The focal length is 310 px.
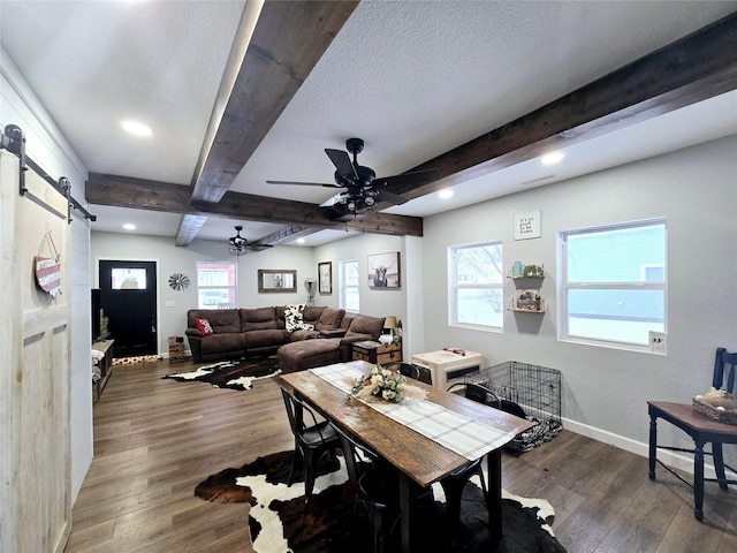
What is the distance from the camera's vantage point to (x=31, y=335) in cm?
142

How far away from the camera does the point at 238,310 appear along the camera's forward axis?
7195 mm

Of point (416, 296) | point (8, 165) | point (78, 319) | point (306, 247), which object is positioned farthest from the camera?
point (306, 247)

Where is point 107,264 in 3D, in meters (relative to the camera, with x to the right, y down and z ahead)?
(-5.24, -0.24, 6.30)

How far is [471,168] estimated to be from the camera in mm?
2336

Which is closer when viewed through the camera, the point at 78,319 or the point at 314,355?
the point at 78,319

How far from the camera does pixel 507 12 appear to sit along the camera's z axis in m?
1.22

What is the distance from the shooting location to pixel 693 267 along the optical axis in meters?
2.46

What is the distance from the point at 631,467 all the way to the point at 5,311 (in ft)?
13.3

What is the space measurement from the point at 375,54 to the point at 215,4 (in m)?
0.66

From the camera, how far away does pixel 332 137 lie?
7.37 ft

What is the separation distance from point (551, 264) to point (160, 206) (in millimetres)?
4083

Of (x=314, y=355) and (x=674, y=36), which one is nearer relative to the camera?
(x=674, y=36)

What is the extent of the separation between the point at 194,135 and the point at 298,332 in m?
5.23

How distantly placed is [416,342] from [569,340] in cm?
213

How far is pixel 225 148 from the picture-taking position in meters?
1.89

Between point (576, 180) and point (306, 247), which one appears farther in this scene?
point (306, 247)

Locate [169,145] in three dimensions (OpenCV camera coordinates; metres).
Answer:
(-1.48, -0.97, 2.33)

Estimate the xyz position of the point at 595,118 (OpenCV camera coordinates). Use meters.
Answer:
(1.21, -0.84, 1.66)

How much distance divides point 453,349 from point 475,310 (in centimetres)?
62

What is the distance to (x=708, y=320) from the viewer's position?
2389mm

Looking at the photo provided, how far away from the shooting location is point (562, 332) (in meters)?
3.32

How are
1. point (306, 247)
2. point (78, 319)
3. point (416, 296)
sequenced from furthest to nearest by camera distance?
point (306, 247)
point (416, 296)
point (78, 319)
